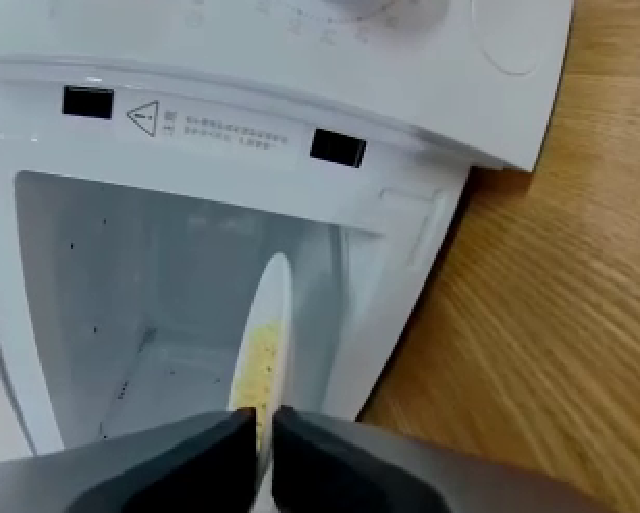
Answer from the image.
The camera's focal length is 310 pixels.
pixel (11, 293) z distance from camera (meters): 0.113
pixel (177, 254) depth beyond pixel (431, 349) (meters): 0.200
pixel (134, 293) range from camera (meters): 0.355
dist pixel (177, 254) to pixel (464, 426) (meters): 0.360
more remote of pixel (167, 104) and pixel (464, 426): pixel (464, 426)
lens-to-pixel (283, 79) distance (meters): 0.086
